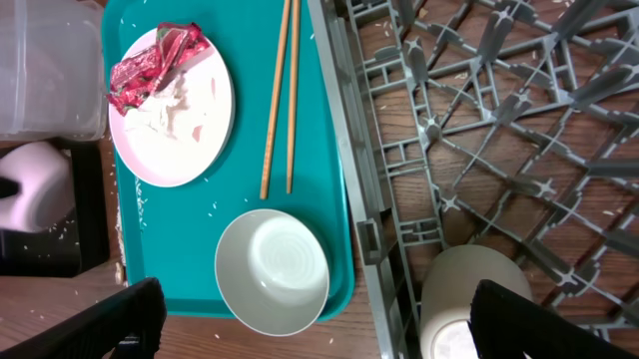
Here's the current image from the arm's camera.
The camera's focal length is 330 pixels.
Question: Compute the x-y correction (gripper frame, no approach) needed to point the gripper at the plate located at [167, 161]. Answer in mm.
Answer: 184 millimeters left / 73 millimeters down

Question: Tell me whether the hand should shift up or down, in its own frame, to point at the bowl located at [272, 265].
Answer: down

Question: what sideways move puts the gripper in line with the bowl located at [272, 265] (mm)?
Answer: 49 millimeters left

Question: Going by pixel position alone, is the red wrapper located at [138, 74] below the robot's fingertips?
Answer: no

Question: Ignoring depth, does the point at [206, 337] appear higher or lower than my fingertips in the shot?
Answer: lower

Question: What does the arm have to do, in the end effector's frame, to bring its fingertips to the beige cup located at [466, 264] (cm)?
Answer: 9.9 centimeters right / 6.9 centimeters down / 9.9 centimeters forward

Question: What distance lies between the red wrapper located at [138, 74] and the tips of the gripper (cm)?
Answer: around 37.3 centimeters

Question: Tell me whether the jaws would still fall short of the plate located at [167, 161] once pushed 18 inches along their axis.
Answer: no

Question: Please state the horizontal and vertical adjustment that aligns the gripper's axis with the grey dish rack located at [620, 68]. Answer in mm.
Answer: 165 millimeters right / 53 millimeters up

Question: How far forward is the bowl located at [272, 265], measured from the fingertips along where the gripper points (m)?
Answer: around 0.204 meters

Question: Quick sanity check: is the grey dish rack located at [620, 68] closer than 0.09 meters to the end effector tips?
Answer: no

